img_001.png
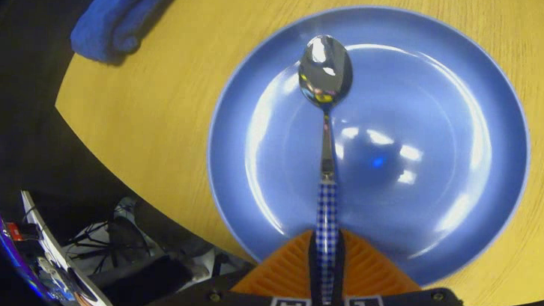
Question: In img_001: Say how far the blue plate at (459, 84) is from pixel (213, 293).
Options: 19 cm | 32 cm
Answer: 19 cm

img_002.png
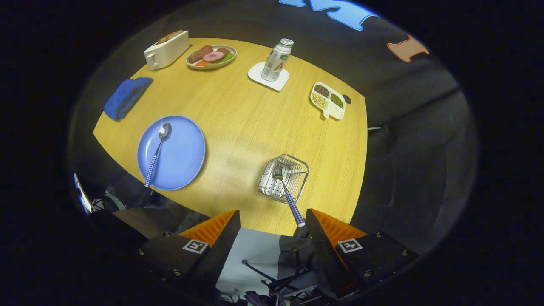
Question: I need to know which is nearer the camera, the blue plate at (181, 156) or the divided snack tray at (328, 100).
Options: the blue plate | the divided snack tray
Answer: the blue plate

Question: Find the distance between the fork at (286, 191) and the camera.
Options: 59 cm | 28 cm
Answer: 28 cm

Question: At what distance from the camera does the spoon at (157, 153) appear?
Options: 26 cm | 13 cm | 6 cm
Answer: 26 cm

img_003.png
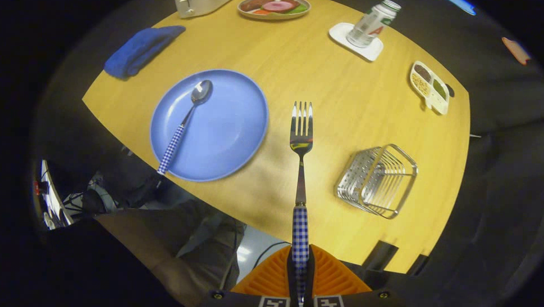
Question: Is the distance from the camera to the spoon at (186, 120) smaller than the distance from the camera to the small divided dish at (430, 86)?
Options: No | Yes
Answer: Yes

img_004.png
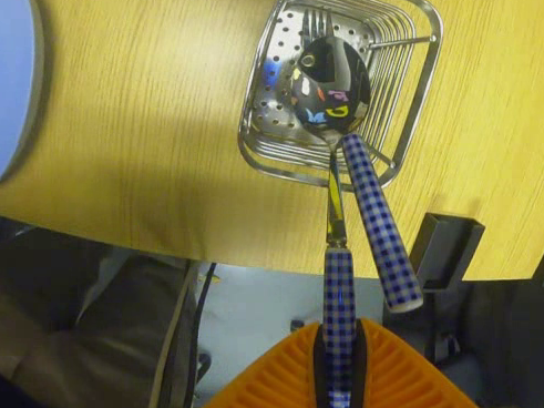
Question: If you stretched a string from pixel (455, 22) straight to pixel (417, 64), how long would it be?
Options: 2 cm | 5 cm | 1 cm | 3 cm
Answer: 5 cm

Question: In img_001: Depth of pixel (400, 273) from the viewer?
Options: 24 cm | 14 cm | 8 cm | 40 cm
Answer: 8 cm

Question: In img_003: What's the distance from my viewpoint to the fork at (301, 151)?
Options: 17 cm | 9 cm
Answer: 17 cm

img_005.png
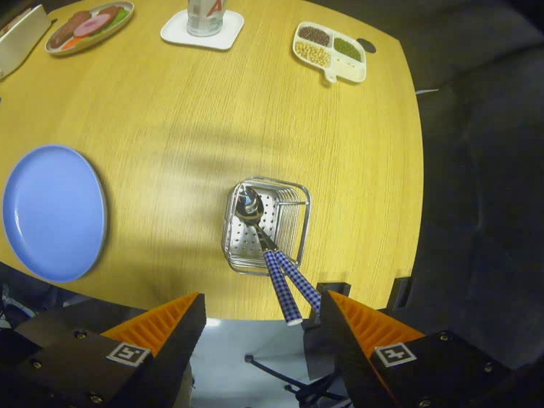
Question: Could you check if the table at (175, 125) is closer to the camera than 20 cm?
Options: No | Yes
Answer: No

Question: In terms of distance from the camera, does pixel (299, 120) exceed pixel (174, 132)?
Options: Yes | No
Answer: Yes

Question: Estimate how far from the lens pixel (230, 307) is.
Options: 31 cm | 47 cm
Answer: 31 cm

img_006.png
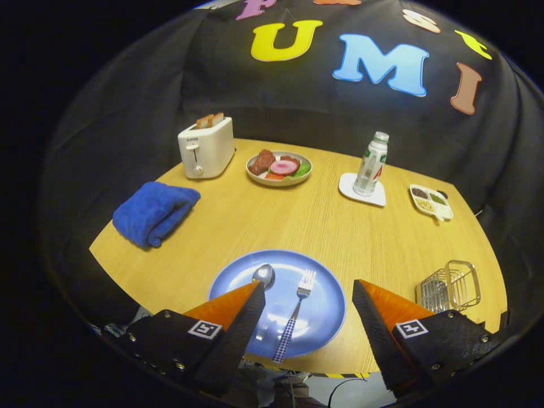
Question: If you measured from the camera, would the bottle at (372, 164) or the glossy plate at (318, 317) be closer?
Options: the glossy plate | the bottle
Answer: the glossy plate

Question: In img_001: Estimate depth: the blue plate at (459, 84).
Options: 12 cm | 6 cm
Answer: 12 cm

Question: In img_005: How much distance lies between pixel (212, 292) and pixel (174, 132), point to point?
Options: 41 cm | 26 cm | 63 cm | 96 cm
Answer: 26 cm

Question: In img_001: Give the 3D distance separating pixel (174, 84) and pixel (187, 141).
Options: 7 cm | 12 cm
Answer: 7 cm

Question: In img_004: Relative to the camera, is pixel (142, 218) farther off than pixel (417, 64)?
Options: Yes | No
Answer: Yes

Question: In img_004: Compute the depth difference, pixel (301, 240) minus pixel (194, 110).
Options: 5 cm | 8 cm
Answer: 5 cm

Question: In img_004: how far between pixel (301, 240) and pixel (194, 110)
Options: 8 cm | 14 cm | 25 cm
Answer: 14 cm

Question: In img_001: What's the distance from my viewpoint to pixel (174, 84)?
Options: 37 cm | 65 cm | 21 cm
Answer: 21 cm

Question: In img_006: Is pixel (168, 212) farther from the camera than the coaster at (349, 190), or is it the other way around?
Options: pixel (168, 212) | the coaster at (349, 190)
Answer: the coaster at (349, 190)

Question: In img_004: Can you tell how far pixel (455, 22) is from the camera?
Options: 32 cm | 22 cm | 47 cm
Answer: 22 cm

